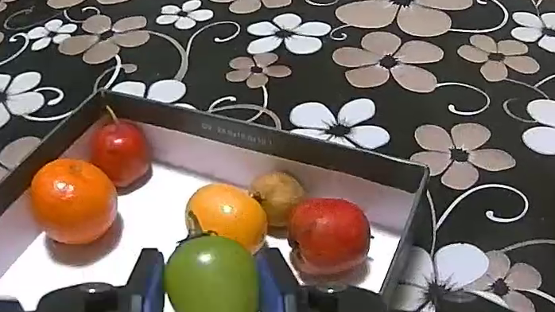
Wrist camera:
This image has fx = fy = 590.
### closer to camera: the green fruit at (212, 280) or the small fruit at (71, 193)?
the green fruit

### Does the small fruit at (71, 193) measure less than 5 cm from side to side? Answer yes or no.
yes

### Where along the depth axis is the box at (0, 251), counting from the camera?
26.6 cm

